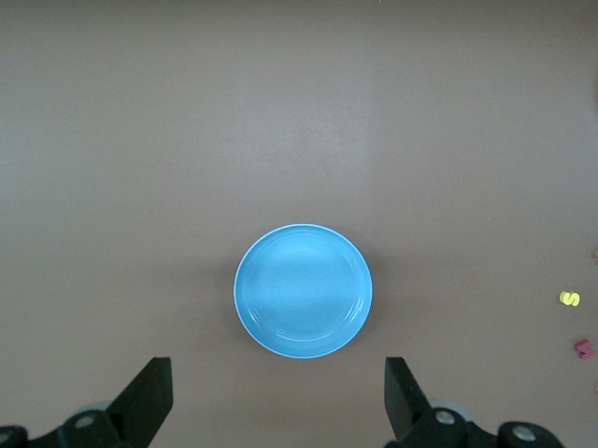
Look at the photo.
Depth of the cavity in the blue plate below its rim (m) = 0.02
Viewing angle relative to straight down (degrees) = 5
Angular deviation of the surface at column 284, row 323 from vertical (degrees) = 88
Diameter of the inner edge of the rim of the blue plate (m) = 0.19
